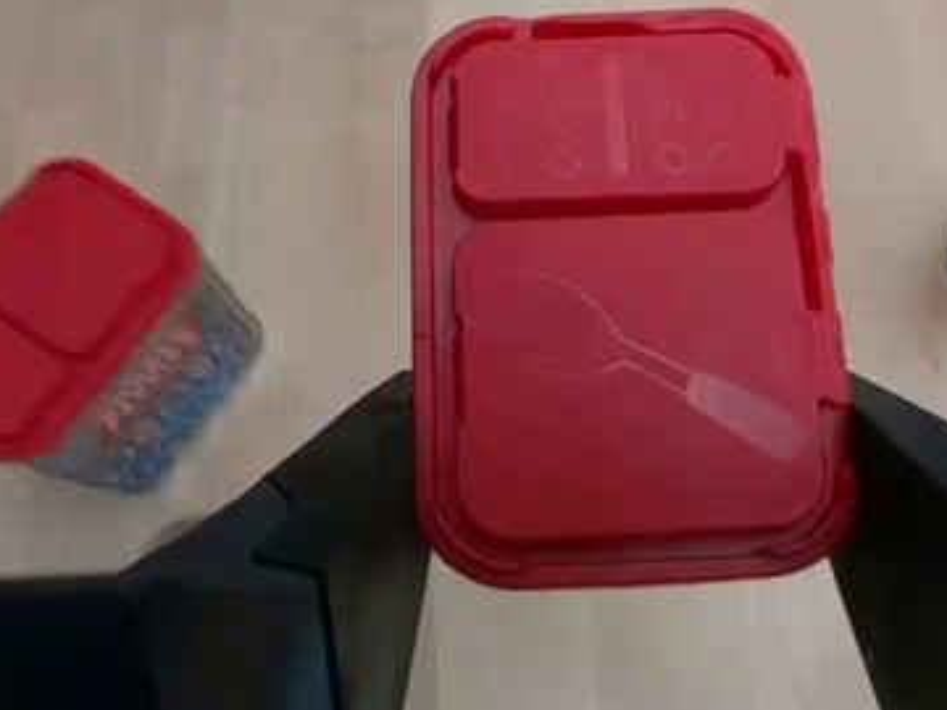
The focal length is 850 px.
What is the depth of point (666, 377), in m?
0.088
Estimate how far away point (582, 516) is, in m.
0.084
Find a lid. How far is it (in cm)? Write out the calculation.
Position in the image: (635, 377)
Edge pixels: (617, 17), (639, 581)
Size in pixels = √((639 - 617)² + (581 - 17)²) = 564 px
True size ≈ 6.3 cm
Depth = focal length · true size / size in pixels = 850 · 6.3 / 564 = 9.5 cm
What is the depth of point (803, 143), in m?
0.095
